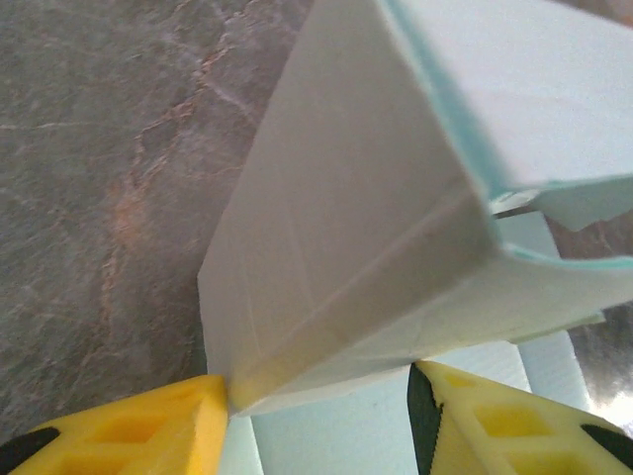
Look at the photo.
the box at pixel (346, 228) camera distance (inches): 2
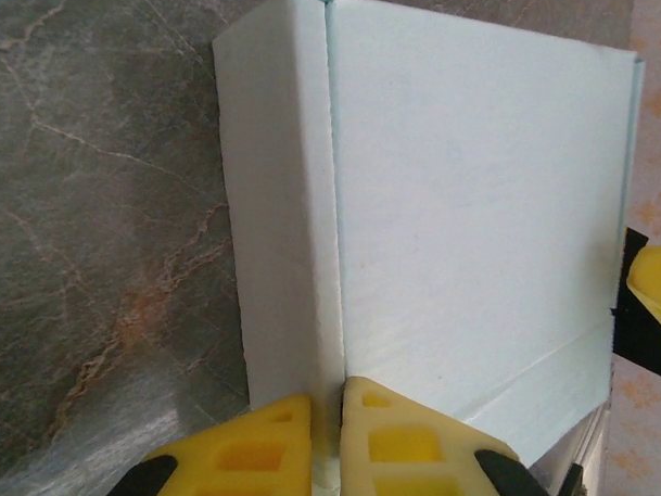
point (54, 417) camera distance (inches): 3
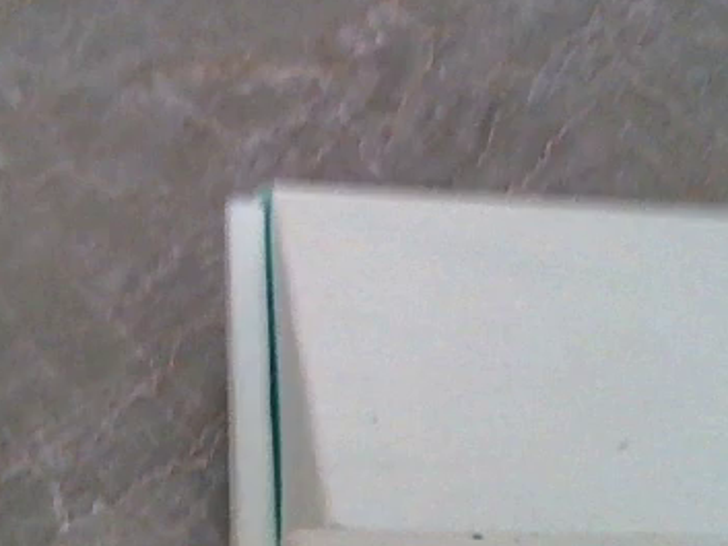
point (25, 493) camera distance (inches): 6
